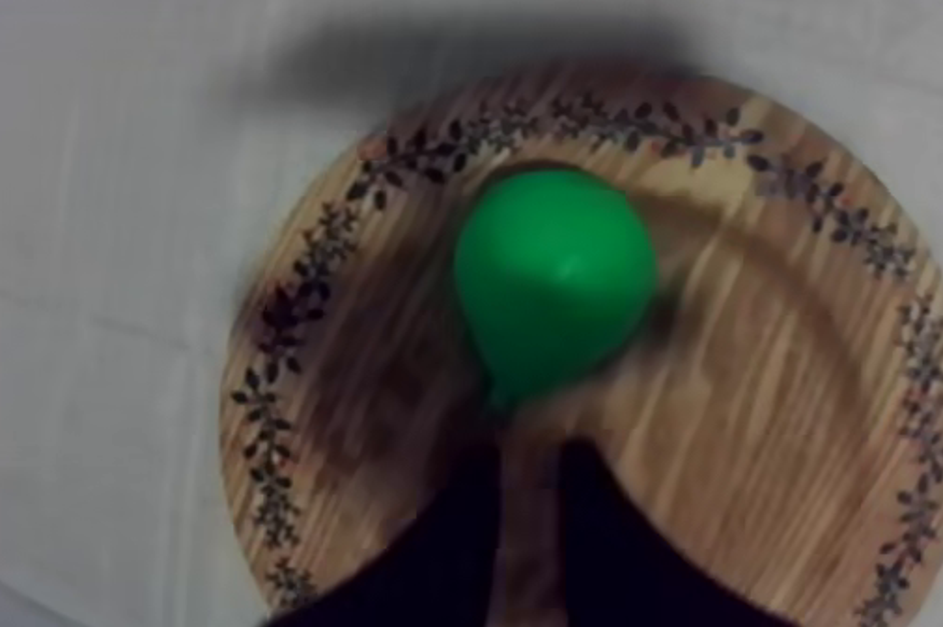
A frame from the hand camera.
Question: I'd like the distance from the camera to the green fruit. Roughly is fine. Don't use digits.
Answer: twenty-two centimetres

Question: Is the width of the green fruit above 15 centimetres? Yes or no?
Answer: no

